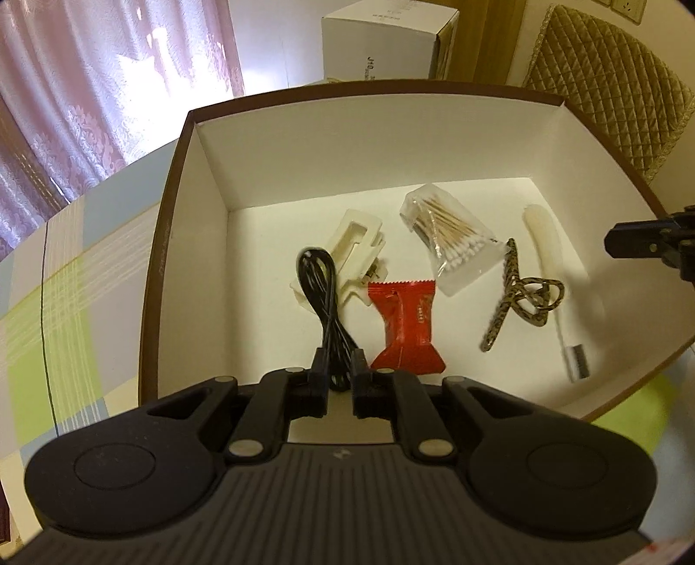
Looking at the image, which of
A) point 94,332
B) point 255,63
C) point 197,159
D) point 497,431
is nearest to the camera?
point 497,431

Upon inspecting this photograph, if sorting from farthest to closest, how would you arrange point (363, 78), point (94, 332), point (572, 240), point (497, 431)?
point (363, 78)
point (572, 240)
point (94, 332)
point (497, 431)

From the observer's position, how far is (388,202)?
303 millimetres

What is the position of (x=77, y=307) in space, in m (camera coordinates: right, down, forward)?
(-0.268, 0.031, 0.248)

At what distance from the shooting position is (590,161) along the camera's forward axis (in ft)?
0.73

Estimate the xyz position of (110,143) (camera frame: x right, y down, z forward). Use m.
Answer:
(-0.910, -0.528, 0.954)

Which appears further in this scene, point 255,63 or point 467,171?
point 255,63

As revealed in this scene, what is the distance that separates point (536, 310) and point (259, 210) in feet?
0.87

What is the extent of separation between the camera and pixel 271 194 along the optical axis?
0.960 ft

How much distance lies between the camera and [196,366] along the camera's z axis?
15.8 cm

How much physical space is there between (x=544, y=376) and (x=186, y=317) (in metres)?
0.25

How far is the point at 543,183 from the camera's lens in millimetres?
304

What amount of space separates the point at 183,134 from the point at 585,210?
353 millimetres

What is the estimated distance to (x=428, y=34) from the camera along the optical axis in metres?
0.25

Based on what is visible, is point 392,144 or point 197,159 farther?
point 392,144

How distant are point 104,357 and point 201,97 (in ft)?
4.00

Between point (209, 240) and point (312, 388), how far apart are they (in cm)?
16.4

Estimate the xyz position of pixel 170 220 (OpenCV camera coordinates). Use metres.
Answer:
(-0.093, -0.031, 0.157)

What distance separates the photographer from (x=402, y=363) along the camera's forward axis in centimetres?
20.8

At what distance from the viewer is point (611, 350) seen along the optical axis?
0.21m

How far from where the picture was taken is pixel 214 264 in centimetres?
22.9

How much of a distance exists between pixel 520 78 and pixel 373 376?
37.98 inches

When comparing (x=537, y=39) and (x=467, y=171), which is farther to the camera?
(x=537, y=39)
